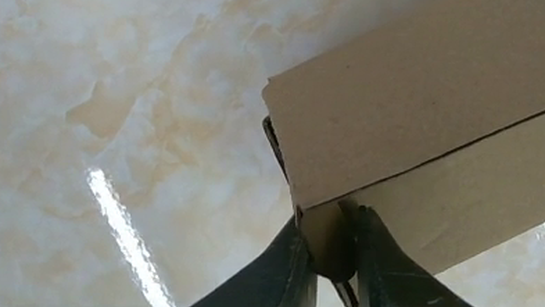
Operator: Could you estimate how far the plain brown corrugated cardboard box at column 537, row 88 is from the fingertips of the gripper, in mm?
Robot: 64 mm
